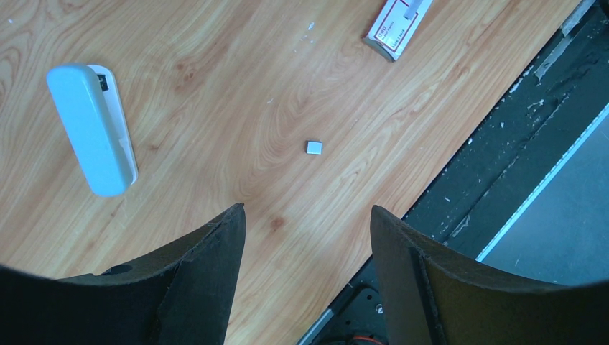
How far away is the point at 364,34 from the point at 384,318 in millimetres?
323

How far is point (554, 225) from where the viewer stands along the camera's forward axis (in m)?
0.41

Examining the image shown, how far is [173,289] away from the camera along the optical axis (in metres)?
0.07

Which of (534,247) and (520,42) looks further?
(534,247)

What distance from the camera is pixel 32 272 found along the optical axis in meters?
0.29

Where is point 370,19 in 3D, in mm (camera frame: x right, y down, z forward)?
(58, -151, 300)

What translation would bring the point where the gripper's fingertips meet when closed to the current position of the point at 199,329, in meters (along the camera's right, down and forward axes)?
(-0.030, 0.026, -0.063)

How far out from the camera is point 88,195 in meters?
0.29

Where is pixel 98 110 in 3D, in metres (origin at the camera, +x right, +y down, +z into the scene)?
(-0.157, -0.048, 0.228)

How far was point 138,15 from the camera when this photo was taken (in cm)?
26.0

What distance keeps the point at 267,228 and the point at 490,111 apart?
28.3cm

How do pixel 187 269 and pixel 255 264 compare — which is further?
pixel 255 264

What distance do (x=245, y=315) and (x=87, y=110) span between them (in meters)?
0.26

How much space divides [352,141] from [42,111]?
282 millimetres

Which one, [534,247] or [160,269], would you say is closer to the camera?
[160,269]

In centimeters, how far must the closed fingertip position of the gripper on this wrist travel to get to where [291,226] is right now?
19.0

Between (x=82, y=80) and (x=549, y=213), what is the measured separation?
20.47 inches

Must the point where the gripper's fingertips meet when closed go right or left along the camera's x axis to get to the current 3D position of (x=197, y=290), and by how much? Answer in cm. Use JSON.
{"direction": "left", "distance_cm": 2.9}

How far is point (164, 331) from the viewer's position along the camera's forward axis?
65 mm

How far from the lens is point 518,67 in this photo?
0.34 m

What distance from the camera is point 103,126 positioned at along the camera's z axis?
0.23 m

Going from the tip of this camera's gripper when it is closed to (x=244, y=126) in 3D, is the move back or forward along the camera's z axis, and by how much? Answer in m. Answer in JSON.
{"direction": "forward", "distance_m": 0.150}

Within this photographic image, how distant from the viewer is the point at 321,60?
0.984ft

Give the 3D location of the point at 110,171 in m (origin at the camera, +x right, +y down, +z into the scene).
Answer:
(-0.159, -0.003, 0.246)

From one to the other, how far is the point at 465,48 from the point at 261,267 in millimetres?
321

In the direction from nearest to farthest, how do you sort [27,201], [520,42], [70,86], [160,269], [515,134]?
1. [160,269]
2. [70,86]
3. [27,201]
4. [520,42]
5. [515,134]

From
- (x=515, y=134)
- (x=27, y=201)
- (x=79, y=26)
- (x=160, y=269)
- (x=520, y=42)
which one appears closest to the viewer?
(x=160, y=269)
